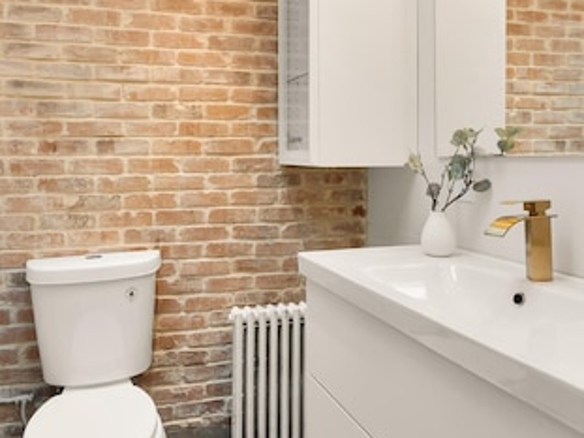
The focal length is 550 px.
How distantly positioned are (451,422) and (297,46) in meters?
1.44

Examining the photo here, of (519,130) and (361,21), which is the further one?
(361,21)

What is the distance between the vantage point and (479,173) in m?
1.75

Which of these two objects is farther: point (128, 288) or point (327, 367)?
point (128, 288)

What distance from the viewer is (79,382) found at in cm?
194

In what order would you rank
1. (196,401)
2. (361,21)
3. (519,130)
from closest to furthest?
(519,130) < (361,21) < (196,401)

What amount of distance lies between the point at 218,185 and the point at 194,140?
21cm

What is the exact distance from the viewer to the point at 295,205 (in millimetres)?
2346

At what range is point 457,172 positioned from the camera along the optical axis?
5.68ft

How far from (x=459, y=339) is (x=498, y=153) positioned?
84 centimetres

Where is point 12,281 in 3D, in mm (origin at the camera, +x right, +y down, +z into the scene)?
(-1017, 217, 2006)

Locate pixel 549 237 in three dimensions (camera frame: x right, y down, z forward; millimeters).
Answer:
(640, 39, 1434)

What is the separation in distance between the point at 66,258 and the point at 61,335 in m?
0.27

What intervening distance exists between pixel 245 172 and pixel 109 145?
0.54m

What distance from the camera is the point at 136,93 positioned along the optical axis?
2.06 meters

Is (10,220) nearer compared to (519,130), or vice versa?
(519,130)

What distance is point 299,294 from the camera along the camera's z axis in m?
2.38

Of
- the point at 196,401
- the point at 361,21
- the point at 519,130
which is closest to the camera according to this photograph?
the point at 519,130

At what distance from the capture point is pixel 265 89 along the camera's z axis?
2.24 m

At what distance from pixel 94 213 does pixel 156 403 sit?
773mm

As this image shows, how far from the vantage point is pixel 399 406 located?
1.26 metres

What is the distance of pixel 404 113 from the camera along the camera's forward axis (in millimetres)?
2042

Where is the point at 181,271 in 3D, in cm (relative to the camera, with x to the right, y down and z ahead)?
(-44, 20, 221)
